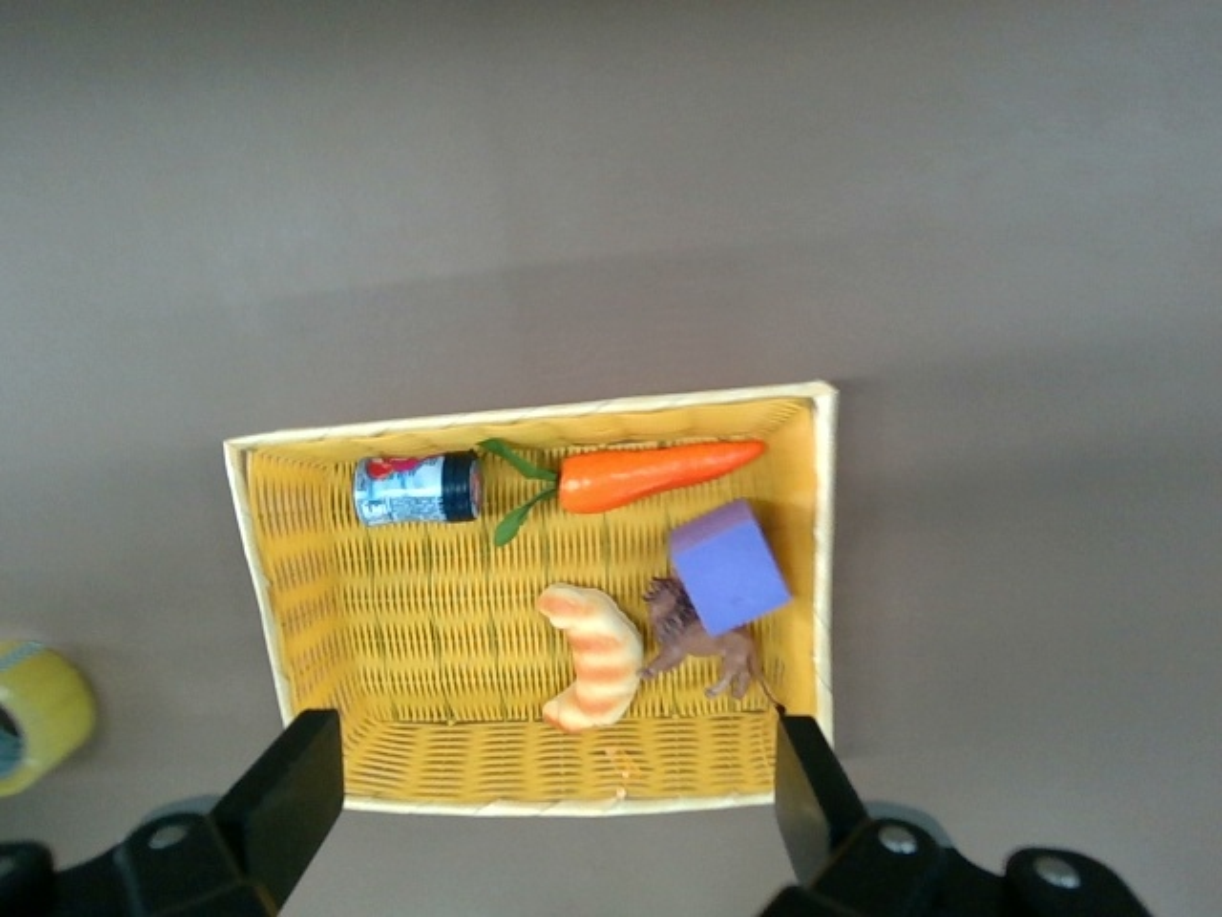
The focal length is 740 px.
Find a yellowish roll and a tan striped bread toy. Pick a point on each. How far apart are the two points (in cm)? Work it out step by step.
Yellowish roll: at (48, 711), depth ≈ 57.1 cm
Tan striped bread toy: at (604, 640), depth ≈ 52.2 cm
Gap across the image ≈ 44.0 cm
Depth gap = 57.1 - 52.2 = 4.9 cm
Straight-line distance = √(gap across the image² + depth gap²) = √(44.0² + 4.9²) = 44.3 cm
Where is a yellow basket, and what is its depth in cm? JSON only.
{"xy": [409, 629], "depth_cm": 56.9}
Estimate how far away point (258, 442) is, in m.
0.475
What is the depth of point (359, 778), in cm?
55.4
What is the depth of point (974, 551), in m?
0.529
